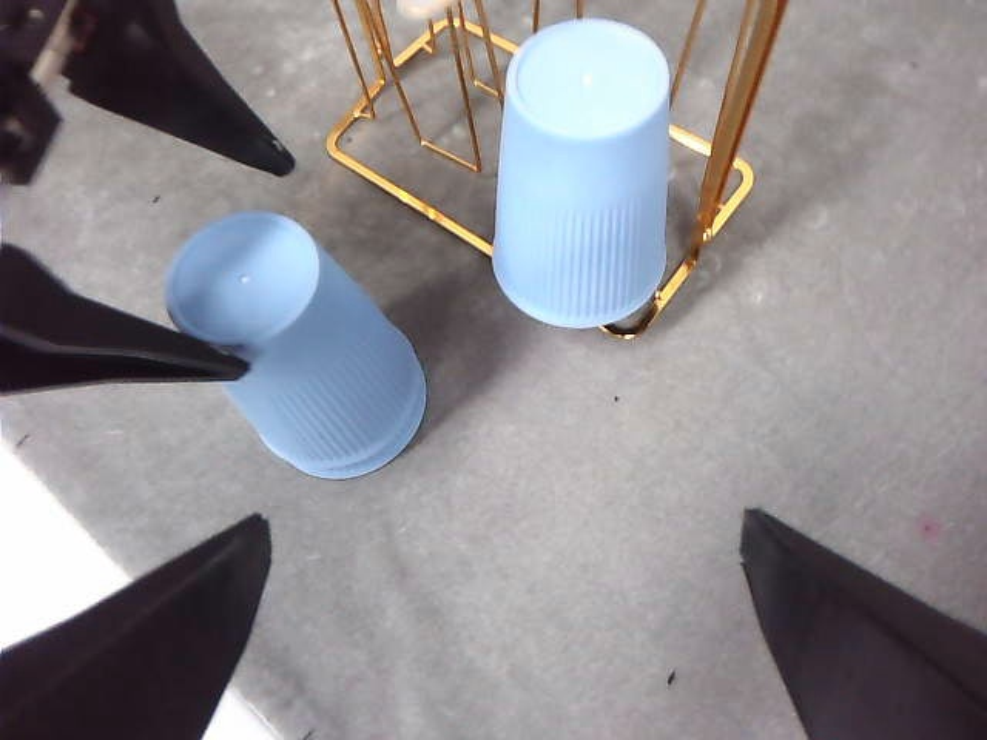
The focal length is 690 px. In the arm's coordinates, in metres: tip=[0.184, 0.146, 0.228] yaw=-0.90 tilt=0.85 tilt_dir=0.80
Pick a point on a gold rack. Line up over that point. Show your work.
Gold rack: at (742, 73)
Where the gripper would land: (571, 649)
Error right in the picture ≈ 0.078 m
Error up in the picture ≈ 0.186 m
Picture right, in the arm's axes = (cos(yaw), sin(yaw)) = (cos(-0.90), sin(-0.90)) = (0.622, -0.783)
Picture up, in the arm's axes = (-sin(yaw), cos(yaw)) = (0.783, 0.622)
Move = error right * picture right + error up * picture up = 0.078 * (0.622, -0.783) + 0.186 * (0.783, 0.622) = (0.194, 0.055) m
Target = tip + move = (0.184, 0.146) + (0.194, 0.055) = (0.378, 0.201) m
Distance to move = sqrt(0.194^2 + 0.055^2) = 0.202 m
Lined up before moving (within 0.02 m)? 0.202 >= 0.02, so no
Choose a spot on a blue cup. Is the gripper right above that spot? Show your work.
Blue cup: at (330, 393)
Where the gripper would land: (571, 649)
Error right in the picture ≈ -0.088 m
Error up in the picture ≈ 0.087 m
Picture right, in the arm's axes = (cos(yaw), sin(yaw)) = (cos(-0.90), sin(-0.90)) = (0.622, -0.783)
Picture up, in the arm's axes = (-sin(yaw), cos(yaw)) = (0.783, 0.622)
Move = error right * picture right + error up * picture up = -0.088 * (0.622, -0.783) + 0.087 * (0.783, 0.622) = (0.013, 0.123) m
Target = tip + move = (0.184, 0.146) + (0.013, 0.123) = (0.197, 0.269) m
Distance to move = sqrt(0.013^2 + 0.123^2) = 0.124 m
Lined up (within 0.02 m)? 0.124 >= 0.02, so no
